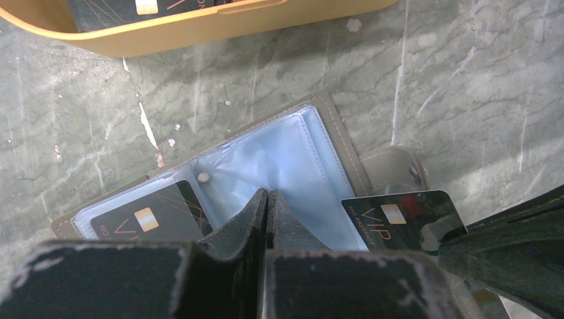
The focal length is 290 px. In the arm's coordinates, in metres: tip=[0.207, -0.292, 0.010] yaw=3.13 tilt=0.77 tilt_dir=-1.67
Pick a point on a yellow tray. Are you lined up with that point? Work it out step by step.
Yellow tray: at (200, 34)
Spot straight below the gripper: (268, 191)
Error right in the image ≈ -0.031 m
Error up in the image ≈ 0.074 m
Image right, in the arm's axes = (cos(yaw), sin(yaw)) = (cos(3.13), sin(3.13)) = (-1.000, 0.012)
Image up, in the arm's axes = (-sin(yaw), cos(yaw)) = (-0.012, -1.000)
Move = error right × image right + error up × image up = -0.031 × (-1.000, 0.012) + 0.074 × (-0.012, -1.000) = (0.030, -0.074) m
Target = tip + move = (0.207, -0.292) + (0.030, -0.074) = (0.237, -0.366) m
Length of the move = √(0.030² + (-0.074)²) = 0.080 m
Lined up (within 0.02 m)? 0.080 ≥ 0.02, so no
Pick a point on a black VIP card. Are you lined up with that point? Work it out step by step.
Black VIP card: at (406, 215)
Spot straight below the gripper: (268, 191)
Error right in the image ≈ 0.059 m
Error up in the image ≈ -0.003 m
Image right, in the arm's axes = (cos(yaw), sin(yaw)) = (cos(3.13), sin(3.13)) = (-1.000, 0.012)
Image up, in the arm's axes = (-sin(yaw), cos(yaw)) = (-0.012, -1.000)
Move = error right × image right + error up × image up = 0.059 × (-1.000, 0.012) + (-0.003) × (-0.012, -1.000) = (-0.059, 0.004) m
Target = tip + move = (0.207, -0.292) + (-0.059, 0.004) = (0.148, -0.288) m
Length of the move = √((-0.059)² + 0.004²) = 0.059 m
Lined up (within 0.02 m)? 0.059 ≥ 0.02, so no
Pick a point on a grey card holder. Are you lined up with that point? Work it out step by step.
Grey card holder: at (346, 142)
Spot straight below the gripper: (268, 191)
Error right in the image ≈ 0.042 m
Error up in the image ≈ 0.027 m
Image right, in the arm's axes = (cos(yaw), sin(yaw)) = (cos(3.13), sin(3.13)) = (-1.000, 0.012)
Image up, in the arm's axes = (-sin(yaw), cos(yaw)) = (-0.012, -1.000)
Move = error right × image right + error up × image up = 0.042 × (-1.000, 0.012) + 0.027 × (-0.012, -1.000) = (-0.042, -0.026) m
Target = tip + move = (0.207, -0.292) + (-0.042, -0.026) = (0.165, -0.318) m
Length of the move = √((-0.042)² + (-0.026)²) = 0.049 m
Lined up (within 0.02 m)? 0.049 ≥ 0.02, so no
